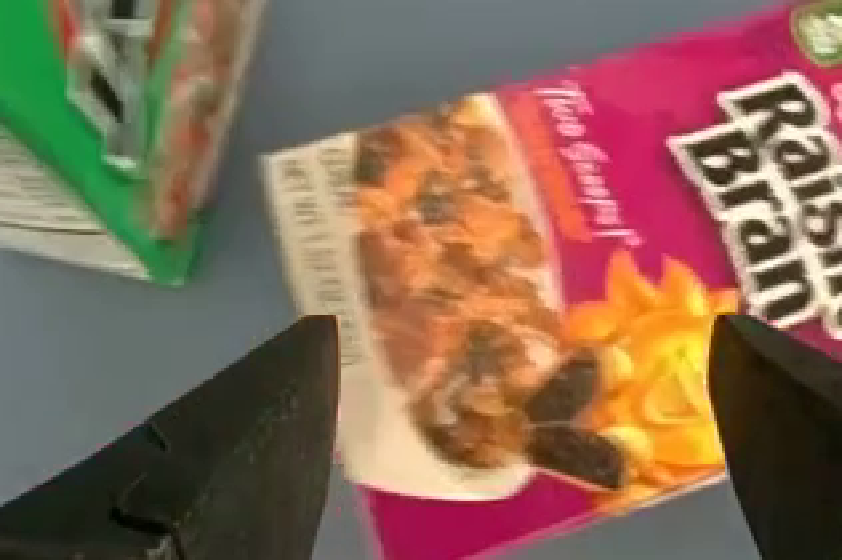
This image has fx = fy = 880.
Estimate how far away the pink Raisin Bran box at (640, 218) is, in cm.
14.2
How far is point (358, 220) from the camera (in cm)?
13.7
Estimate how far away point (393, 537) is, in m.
0.124
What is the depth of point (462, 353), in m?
0.130
